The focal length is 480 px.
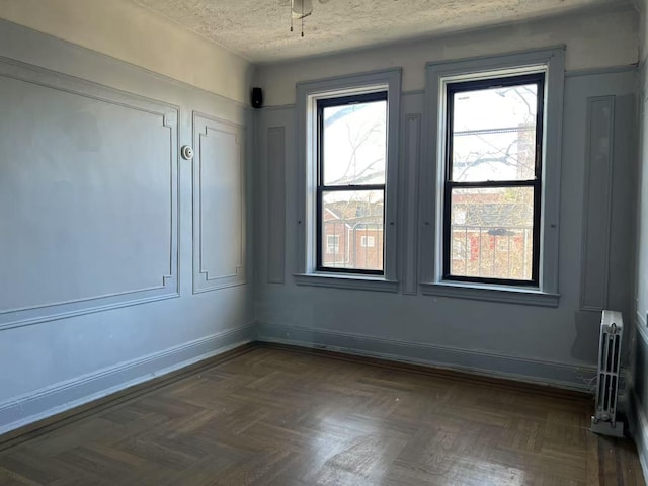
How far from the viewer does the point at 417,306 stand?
13.1 feet

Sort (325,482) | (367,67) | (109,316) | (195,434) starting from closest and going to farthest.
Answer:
(325,482), (195,434), (109,316), (367,67)

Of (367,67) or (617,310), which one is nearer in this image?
(617,310)

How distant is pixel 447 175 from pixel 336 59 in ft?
4.74

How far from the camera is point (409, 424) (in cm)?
286

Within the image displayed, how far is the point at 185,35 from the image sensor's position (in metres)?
3.80

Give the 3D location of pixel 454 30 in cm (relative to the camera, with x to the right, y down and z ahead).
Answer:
(101, -165, 373)

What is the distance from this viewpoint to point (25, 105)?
2.74m

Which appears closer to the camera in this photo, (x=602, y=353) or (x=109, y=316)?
(x=602, y=353)

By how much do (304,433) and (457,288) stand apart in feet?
5.78

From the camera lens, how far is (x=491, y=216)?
378cm

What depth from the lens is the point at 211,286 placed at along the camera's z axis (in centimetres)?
417

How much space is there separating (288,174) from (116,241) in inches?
68.7

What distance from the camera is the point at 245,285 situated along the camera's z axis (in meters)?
4.59

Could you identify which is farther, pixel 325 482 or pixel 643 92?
pixel 643 92

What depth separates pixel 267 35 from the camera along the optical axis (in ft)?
12.8

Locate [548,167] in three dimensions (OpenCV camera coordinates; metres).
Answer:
(1.63, -0.55, 3.49)

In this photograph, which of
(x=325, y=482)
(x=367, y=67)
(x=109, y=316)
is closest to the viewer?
(x=325, y=482)

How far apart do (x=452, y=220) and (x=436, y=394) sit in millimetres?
1396

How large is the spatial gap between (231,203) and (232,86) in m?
1.05

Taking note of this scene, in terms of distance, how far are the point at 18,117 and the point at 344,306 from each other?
9.17 ft

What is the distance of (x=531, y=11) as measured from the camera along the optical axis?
11.1ft

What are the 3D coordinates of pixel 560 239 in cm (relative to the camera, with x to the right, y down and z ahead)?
(171, -3, 348)
